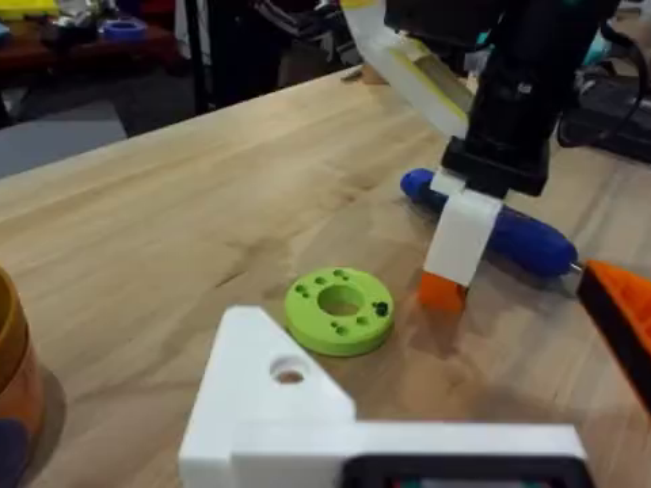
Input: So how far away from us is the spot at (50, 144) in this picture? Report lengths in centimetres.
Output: roughly 121.8cm
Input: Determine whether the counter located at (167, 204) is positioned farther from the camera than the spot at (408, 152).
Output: no
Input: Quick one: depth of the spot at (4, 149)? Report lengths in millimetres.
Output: roughly 1174mm
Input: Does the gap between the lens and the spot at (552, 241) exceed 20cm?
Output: yes
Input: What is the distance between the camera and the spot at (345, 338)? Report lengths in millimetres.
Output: roughly 366mm
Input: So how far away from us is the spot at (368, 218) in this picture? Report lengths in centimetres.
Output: roughly 53.4cm
